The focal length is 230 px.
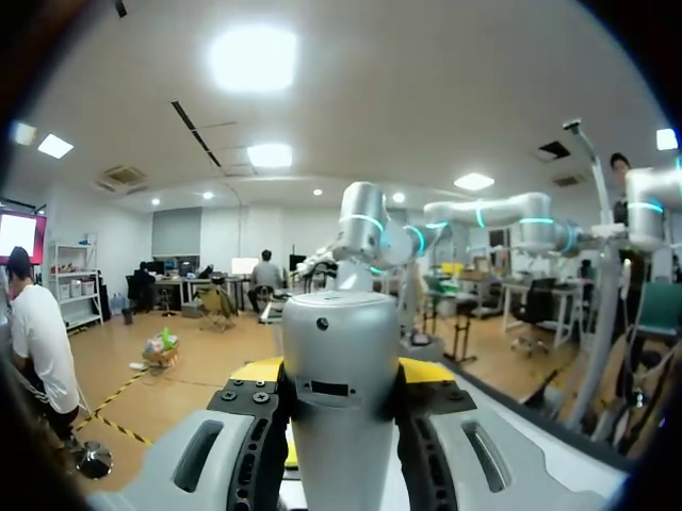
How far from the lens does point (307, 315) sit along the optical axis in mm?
76

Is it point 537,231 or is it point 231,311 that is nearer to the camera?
point 537,231

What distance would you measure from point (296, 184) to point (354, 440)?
14.203 ft

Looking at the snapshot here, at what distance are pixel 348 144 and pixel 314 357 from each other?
3107mm

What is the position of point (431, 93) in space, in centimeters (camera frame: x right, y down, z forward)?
(78.9, -159.6, 155.7)

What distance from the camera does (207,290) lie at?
10.192 feet

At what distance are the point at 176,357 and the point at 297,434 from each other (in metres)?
2.800

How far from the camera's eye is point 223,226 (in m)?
4.534

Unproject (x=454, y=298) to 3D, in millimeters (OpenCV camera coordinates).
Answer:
(1078, 352, 2062)

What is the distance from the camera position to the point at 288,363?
0.081m

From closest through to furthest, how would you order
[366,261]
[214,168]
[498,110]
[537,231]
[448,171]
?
[366,261], [537,231], [498,110], [214,168], [448,171]

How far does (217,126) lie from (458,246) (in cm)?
501.2

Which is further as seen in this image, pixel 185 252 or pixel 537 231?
pixel 185 252

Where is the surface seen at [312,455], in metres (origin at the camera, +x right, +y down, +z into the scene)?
(-0.015, 0.084, 0.072)

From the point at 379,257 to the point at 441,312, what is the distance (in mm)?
3980

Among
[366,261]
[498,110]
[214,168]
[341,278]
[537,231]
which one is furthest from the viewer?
[214,168]

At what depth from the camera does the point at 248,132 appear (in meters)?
2.179

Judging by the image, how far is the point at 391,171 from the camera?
363.7cm

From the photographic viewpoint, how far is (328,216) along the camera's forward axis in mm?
5075

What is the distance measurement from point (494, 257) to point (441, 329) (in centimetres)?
230.6

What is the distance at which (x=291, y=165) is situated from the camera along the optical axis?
330.9 cm

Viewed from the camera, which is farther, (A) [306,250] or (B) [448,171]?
(A) [306,250]

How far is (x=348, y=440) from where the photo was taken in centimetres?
6.9
